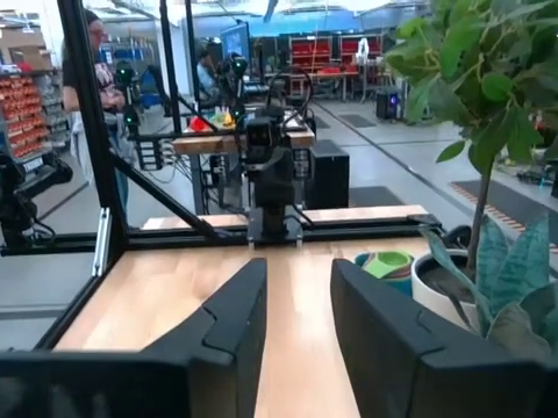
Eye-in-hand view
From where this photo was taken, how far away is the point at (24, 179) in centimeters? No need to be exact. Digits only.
82
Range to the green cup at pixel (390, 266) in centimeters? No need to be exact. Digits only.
59
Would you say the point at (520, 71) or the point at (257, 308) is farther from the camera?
point at (520, 71)
